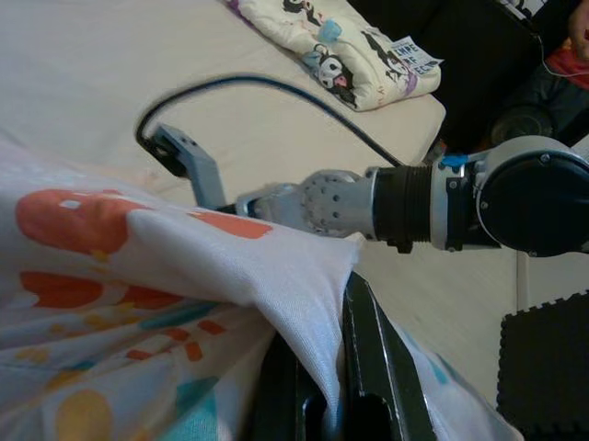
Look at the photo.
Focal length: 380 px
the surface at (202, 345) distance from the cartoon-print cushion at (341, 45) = 1.143 m
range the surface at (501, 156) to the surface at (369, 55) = 0.984 m
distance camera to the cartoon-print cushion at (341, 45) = 1.083 m
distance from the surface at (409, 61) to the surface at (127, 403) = 1.347 m
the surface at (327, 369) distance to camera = 0.066 m
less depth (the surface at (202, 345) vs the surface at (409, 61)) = the surface at (202, 345)
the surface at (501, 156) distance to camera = 0.242 m
